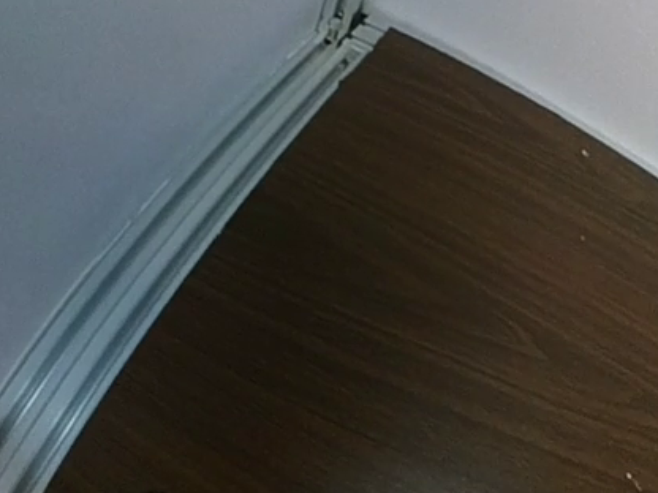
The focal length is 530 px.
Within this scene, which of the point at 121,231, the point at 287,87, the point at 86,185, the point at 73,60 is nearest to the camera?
the point at 73,60

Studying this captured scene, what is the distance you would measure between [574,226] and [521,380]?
13.9 centimetres

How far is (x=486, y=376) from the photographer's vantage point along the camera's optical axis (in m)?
0.278

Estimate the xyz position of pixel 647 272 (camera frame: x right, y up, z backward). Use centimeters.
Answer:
(24.0, -1.9, -35.2)

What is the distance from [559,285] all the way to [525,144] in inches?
5.09

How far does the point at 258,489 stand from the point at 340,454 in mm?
43

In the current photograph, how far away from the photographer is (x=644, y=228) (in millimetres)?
379

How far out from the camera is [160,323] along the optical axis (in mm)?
258

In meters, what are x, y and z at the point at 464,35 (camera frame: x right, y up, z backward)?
(0.123, 0.198, -0.460)

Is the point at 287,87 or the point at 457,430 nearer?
the point at 457,430

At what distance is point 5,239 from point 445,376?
222 mm

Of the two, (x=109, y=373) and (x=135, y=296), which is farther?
(x=135, y=296)

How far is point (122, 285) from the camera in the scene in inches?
10.44

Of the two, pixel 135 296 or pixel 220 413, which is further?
pixel 135 296

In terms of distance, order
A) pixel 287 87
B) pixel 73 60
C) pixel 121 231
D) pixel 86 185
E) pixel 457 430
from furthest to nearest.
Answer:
pixel 287 87 → pixel 121 231 → pixel 457 430 → pixel 86 185 → pixel 73 60

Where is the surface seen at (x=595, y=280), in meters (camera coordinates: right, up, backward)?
(0.183, -0.023, -0.335)

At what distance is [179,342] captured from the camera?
25.5 centimetres

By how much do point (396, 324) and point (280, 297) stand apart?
64 mm

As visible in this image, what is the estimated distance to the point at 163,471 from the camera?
21.9 cm

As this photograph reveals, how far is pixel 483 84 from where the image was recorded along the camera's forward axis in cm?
43.1

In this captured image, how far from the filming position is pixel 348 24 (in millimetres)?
447

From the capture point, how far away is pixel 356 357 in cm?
27.0

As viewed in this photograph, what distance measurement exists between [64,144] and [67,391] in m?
0.113
